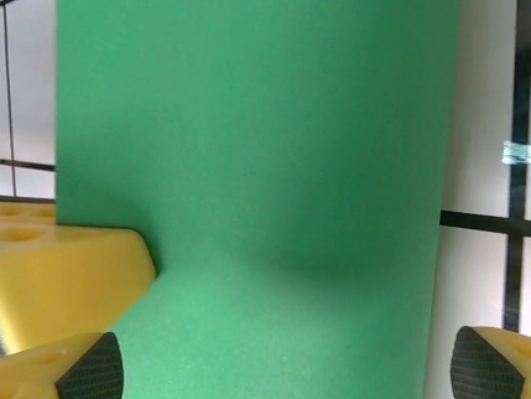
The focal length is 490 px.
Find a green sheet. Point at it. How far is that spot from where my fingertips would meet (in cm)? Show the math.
Where the fingertips would meet: pixel (286, 355), depth ≈ 9.3 cm
Green sheet: pixel (258, 58), depth ≈ 11.0 cm
Forward = object depth − fingertip depth = 11.0 − 9.3 = 1.7 cm
Right of the fingertips ≈ -0.6 cm
Down from the fingertips ≈ -6.0 cm
Total distance = √(forward² + right² + down²) = √(1.7² + (-0.6)² + (-6.0)²) = 6.3 cm
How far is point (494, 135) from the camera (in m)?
0.12
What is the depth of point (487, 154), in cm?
11.9
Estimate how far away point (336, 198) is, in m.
0.11
